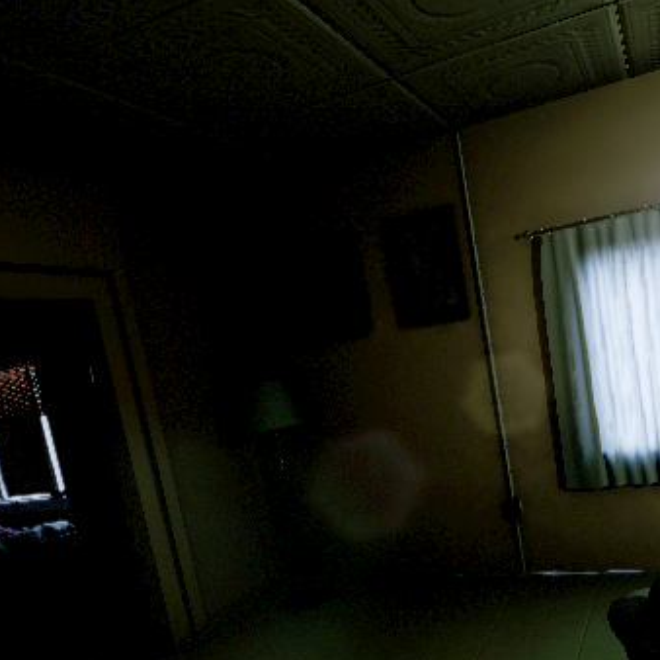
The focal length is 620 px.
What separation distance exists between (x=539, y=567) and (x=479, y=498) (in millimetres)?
592

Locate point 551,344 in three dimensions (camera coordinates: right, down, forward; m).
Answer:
(1.32, 0.08, 3.59)

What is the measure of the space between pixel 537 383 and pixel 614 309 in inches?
24.9

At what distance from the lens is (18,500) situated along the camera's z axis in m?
6.14

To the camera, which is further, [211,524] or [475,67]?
[211,524]

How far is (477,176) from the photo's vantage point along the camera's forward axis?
386 cm

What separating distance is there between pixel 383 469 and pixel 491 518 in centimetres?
82

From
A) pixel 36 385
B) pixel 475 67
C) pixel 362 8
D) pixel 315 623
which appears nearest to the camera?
pixel 362 8

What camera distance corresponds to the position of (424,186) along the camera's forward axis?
403 cm

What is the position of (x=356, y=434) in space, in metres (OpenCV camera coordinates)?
(0.20, 0.74, 4.34)

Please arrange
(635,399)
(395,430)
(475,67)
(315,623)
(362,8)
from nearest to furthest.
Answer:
(362,8), (475,67), (635,399), (315,623), (395,430)

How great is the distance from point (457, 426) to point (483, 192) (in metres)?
1.45

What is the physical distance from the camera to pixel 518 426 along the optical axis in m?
3.75

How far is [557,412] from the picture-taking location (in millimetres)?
3573

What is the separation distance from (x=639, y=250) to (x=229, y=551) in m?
3.24

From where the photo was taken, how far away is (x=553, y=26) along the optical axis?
2.78 metres

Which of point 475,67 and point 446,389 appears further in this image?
point 446,389

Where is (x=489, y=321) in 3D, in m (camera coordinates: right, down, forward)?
(1.00, -0.05, 3.84)

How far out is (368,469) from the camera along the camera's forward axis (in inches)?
169

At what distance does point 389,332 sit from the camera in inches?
165

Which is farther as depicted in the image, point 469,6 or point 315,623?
point 315,623

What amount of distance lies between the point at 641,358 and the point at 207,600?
3097 mm

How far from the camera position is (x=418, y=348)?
408cm
